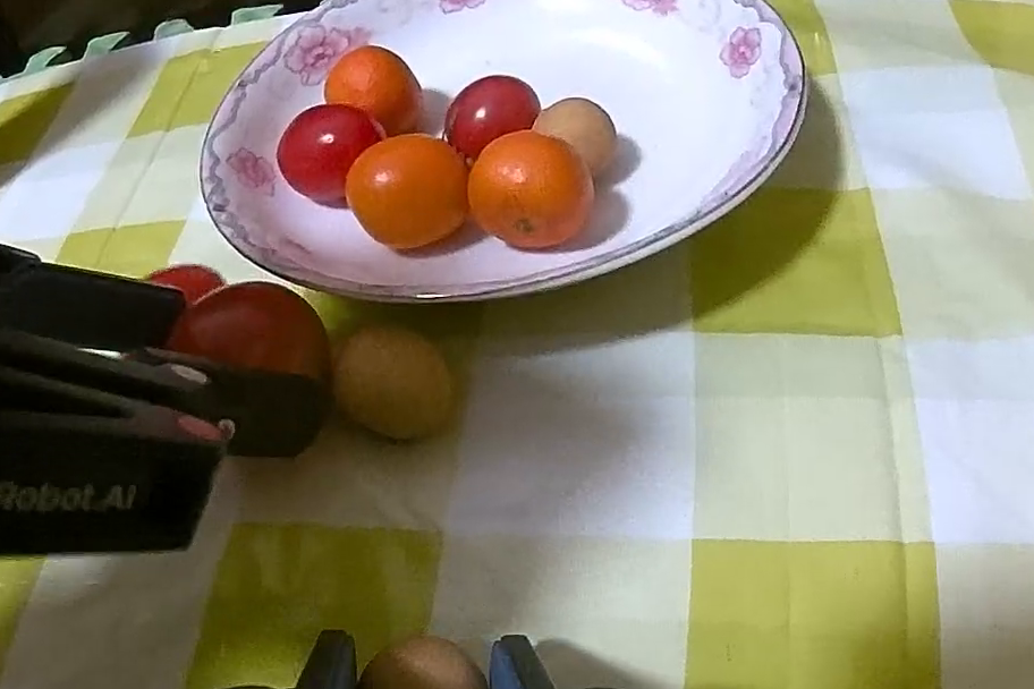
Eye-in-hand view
How wide is the orange located at <407, 185>, so I know how far to open the claw?

The orange located at <407, 185>: about 3.3 centimeters.

How far is the flowered plate located at <691, 62> from the orange located at <407, 185>?

That's roughly 10.8 centimeters.

What's the distance from my viewpoint to the small red tomato located at <325, 139>?

Depth: 23.0 centimeters.

